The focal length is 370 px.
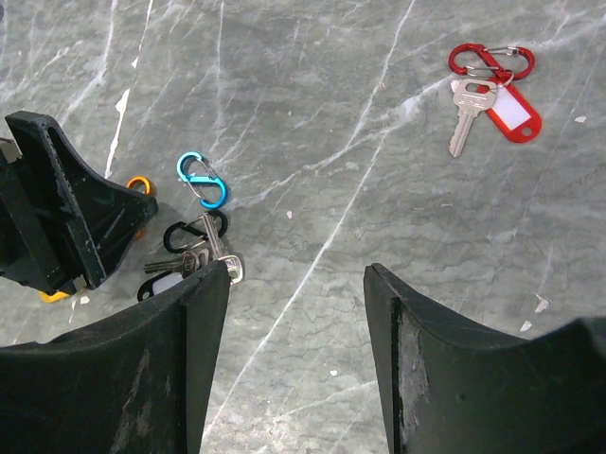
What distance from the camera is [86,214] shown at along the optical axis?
20.3 cm

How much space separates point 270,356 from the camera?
0.25 meters

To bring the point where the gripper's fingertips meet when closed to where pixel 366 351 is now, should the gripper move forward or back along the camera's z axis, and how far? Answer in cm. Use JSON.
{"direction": "forward", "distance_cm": 8.5}

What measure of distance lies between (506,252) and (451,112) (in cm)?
9.7

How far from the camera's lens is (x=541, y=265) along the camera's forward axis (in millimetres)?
218

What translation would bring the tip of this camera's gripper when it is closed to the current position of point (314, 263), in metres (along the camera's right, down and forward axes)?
(0.006, 0.009, 0.101)

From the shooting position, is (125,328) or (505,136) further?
(505,136)

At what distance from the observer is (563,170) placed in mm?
223

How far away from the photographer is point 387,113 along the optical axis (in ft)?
0.84

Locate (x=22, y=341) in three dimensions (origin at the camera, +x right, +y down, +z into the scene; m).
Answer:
(-0.233, 0.095, 0.298)

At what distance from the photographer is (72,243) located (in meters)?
0.19

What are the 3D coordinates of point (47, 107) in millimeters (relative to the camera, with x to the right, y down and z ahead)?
(-236, -105, 331)

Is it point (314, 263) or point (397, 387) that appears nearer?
point (397, 387)

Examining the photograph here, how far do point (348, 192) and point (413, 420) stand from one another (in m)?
0.18

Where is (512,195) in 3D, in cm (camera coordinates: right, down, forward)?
(12.5, -1.8, 22.8)

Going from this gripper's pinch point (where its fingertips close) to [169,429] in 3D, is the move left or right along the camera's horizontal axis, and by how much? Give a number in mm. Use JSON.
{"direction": "left", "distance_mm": 30}

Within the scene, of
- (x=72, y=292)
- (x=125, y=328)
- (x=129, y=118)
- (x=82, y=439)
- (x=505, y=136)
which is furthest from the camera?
(x=129, y=118)

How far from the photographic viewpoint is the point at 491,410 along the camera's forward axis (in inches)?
2.06

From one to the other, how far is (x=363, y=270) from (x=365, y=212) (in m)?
0.04

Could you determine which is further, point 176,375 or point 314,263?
point 314,263

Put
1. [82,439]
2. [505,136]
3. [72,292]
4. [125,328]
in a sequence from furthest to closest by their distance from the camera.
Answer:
[505,136] → [72,292] → [125,328] → [82,439]

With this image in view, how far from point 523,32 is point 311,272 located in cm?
21.1

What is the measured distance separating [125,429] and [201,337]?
0.139 feet

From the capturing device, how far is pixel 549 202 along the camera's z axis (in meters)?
0.22

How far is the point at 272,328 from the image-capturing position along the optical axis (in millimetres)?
251

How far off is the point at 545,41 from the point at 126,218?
0.944 feet

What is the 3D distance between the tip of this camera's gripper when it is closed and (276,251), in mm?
111
